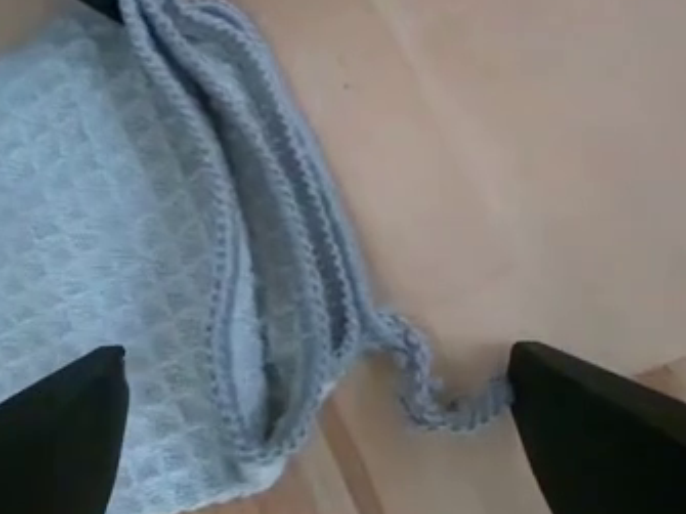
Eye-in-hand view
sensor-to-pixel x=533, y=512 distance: 4.4 inches
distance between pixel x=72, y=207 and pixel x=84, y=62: 1.2 inches
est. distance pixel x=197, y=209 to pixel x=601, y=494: 3.1 inches
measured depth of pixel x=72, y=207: 5.1 inches
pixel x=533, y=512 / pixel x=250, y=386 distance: 2.0 inches
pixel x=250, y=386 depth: 4.6 inches
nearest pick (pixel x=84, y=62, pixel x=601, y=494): pixel x=601, y=494
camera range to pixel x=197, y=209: 4.8 inches
